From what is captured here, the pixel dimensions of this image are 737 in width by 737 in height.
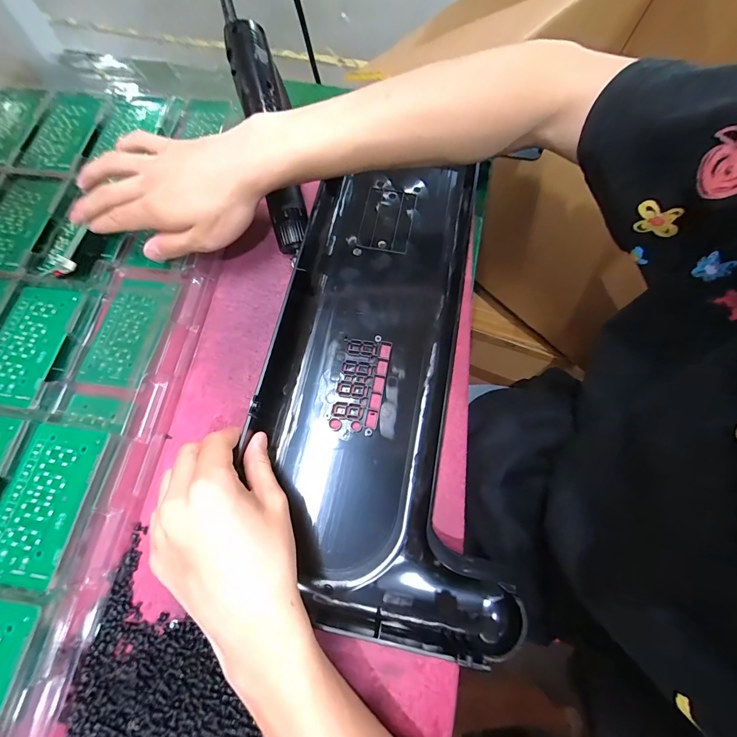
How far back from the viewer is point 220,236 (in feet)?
0.96

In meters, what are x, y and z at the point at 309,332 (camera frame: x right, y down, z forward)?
(-0.053, -0.032, 0.322)

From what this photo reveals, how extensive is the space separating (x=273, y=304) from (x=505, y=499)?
0.32m

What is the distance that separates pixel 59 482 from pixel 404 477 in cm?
25.5

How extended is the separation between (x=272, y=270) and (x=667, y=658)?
400 millimetres

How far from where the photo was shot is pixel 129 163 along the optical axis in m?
0.29

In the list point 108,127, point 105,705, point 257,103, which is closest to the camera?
point 105,705

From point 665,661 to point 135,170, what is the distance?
488 millimetres

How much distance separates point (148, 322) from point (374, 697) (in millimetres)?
339

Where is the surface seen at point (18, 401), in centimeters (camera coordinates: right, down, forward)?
(-27.3, 2.7, 27.2)

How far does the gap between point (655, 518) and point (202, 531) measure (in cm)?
31.5

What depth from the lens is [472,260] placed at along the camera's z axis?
360 mm

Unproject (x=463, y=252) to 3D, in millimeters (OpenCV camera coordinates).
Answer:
(93, -113, 357)

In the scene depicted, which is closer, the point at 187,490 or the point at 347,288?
the point at 187,490

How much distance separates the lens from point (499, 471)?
414mm

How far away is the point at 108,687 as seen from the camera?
22.4 centimetres

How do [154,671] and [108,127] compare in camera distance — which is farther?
[108,127]

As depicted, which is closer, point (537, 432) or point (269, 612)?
point (269, 612)

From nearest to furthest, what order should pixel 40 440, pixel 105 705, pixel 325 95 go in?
pixel 105 705 < pixel 40 440 < pixel 325 95

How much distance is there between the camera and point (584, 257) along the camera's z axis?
48.5 cm

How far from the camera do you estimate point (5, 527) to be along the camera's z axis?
0.24 metres

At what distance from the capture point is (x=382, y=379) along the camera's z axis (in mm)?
309

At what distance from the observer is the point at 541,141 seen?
279 mm
